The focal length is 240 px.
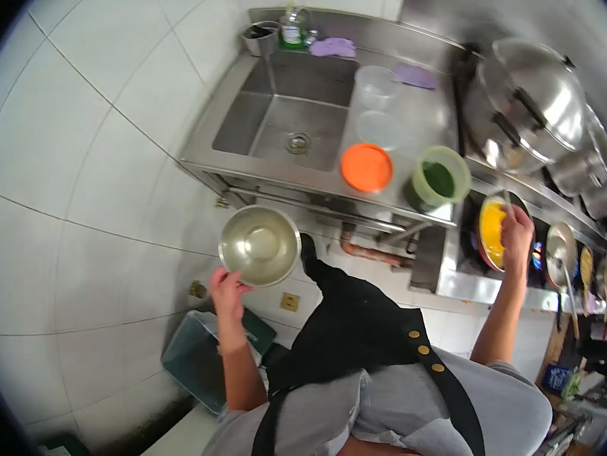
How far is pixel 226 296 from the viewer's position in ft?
1.381

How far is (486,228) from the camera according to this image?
57.4cm

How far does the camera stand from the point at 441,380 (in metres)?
0.178

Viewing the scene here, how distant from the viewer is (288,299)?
1.361m

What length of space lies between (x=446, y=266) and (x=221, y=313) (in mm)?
655

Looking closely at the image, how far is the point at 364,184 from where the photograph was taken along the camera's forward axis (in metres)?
0.641

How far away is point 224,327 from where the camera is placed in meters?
0.404

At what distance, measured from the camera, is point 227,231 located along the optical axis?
47.7 cm

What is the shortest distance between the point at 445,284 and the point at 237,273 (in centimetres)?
61.4

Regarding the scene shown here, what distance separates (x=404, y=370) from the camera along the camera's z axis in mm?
216

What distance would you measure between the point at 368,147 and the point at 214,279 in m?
0.529

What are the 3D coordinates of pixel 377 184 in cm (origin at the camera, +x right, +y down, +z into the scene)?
(20.9, -12.4, 63.9)

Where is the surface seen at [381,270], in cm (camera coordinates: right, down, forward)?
(47.0, 26.2, 135.1)

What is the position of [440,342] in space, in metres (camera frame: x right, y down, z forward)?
(0.860, 0.741, 1.186)

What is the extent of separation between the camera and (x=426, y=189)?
48.4cm
